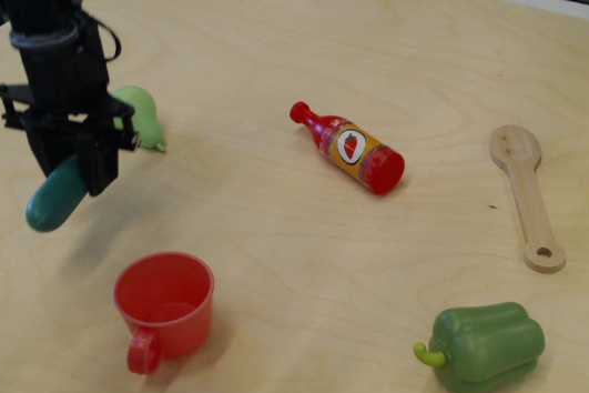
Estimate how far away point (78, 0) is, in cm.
40.3
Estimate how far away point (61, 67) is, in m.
0.408
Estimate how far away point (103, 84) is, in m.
0.451
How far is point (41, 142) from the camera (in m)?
0.450
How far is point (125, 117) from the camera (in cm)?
42.1
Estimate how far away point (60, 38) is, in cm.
39.8
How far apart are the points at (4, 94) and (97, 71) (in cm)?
6.3
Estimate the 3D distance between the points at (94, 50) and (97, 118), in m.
0.046
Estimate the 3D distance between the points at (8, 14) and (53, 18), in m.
0.033
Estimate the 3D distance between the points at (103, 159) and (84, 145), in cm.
2.8
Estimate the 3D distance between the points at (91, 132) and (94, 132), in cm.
0.2
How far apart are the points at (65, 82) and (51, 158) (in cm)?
6.7
